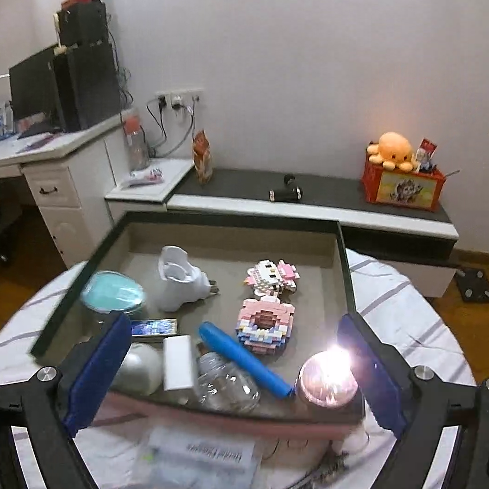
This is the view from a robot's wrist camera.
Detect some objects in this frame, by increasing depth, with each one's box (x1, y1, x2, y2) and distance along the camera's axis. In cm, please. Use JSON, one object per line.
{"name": "white rectangular box", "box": [163, 335, 198, 402], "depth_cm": 20.2}
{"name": "clear glass bottle", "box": [198, 352, 260, 413], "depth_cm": 21.8}
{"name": "blue cylindrical tube", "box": [199, 322, 293, 398], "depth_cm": 24.0}
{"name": "teal oval container", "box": [80, 271, 145, 320], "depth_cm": 28.0}
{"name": "orange plush toy", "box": [367, 132, 416, 173], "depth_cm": 91.2}
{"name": "clear glass bottle", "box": [124, 115, 149, 172], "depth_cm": 125.7}

